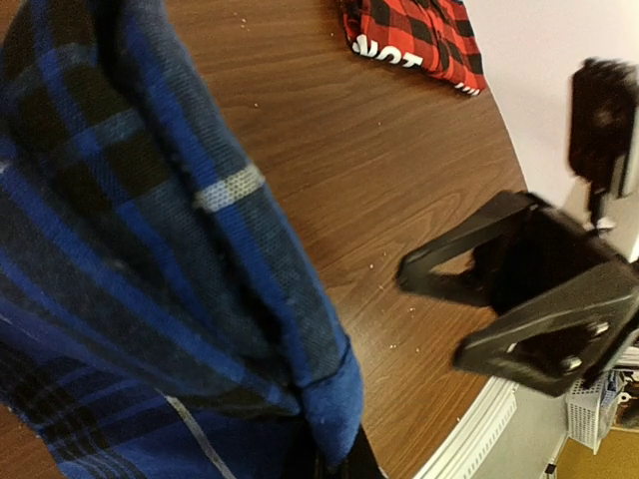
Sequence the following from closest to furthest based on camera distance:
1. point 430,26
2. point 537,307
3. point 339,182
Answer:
1. point 537,307
2. point 339,182
3. point 430,26

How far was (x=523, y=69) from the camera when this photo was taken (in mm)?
508

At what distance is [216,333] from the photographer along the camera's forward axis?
7.9 centimetres

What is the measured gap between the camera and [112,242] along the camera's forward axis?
7.0 centimetres

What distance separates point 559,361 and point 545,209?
0.076 metres

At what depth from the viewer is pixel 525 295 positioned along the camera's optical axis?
15.5 cm

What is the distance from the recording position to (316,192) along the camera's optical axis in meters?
0.307

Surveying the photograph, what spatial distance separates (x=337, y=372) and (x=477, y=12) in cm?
73.7

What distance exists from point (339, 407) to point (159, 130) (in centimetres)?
7.8

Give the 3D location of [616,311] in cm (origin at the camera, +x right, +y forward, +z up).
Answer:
(10.9, 9.3, -2.4)

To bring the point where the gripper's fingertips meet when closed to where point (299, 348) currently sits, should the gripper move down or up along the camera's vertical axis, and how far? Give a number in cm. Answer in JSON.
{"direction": "up", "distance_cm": 3.0}

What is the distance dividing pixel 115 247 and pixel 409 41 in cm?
41.3

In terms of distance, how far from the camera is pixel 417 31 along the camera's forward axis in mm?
362

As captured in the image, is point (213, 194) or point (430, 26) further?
point (430, 26)

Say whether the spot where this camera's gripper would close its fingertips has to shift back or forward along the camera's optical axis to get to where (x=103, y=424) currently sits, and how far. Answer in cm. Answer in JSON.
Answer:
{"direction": "forward", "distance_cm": 3.9}

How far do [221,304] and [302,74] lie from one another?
0.301m

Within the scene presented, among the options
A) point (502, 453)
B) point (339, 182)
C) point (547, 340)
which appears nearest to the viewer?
point (547, 340)

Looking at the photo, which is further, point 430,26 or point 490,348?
point 430,26

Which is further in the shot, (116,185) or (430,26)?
(430,26)

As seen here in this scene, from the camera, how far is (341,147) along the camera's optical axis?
0.329 m

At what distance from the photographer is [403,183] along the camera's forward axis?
374 millimetres

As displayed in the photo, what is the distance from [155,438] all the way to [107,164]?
0.131 meters

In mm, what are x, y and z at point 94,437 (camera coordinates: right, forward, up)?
(-125, 130, -100)

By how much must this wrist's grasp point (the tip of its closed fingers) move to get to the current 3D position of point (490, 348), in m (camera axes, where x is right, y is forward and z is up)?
(0.053, 0.007, 0.020)

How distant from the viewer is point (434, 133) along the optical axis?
0.419 metres

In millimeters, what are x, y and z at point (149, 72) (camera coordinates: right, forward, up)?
(-41, 62, 40)

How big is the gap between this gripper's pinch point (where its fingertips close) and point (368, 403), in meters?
0.256
